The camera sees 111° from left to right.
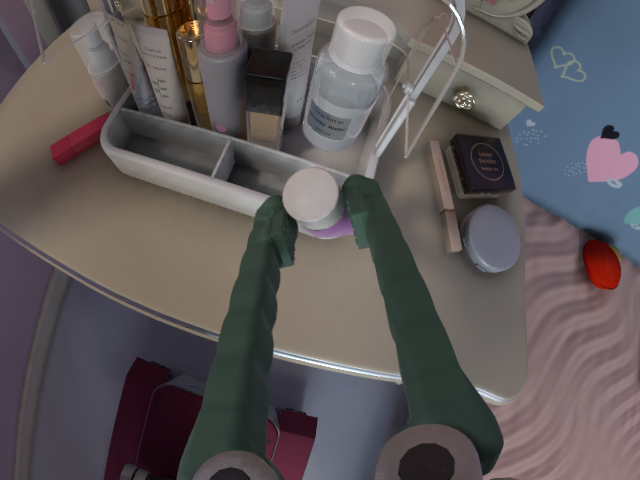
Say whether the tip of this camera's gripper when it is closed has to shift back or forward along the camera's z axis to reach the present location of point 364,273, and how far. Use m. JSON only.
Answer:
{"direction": "forward", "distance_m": 0.140}

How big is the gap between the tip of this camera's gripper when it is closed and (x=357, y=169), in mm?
178

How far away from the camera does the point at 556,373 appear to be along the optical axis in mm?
663

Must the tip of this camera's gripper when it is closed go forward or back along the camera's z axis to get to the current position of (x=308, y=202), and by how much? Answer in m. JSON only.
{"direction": "back", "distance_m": 0.019}

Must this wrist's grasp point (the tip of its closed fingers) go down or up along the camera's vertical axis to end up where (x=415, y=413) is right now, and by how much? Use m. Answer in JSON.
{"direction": "down", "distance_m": 0.050}

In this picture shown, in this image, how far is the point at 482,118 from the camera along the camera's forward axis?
0.39m

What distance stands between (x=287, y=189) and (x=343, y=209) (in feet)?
0.10

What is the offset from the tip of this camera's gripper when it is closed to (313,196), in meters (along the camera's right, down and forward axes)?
(-0.003, -0.004, -0.019)

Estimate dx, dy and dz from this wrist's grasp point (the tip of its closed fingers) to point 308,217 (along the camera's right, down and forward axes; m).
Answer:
(-0.005, 0.006, -0.021)

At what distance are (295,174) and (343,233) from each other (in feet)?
0.18

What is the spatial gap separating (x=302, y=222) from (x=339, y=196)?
0.02 meters

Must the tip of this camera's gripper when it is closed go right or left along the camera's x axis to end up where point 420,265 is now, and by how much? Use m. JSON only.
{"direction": "right", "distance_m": 0.102}

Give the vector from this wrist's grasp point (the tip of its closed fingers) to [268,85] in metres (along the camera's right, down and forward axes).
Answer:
(-0.035, -0.090, 0.037)

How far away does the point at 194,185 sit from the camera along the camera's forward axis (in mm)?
268

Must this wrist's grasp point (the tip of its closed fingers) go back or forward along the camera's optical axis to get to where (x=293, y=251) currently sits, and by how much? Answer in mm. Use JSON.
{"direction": "back", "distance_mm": 22}

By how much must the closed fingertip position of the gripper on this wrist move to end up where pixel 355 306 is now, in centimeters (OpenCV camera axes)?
(3.3, 7.8, 13.0)

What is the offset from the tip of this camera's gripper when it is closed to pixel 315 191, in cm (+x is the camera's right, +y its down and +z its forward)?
(-0.2, -0.6, -1.9)

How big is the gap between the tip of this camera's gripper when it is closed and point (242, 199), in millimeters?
116

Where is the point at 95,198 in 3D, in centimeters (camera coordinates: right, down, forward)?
(-23.3, -4.3, 28.6)

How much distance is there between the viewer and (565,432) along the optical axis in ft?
2.05
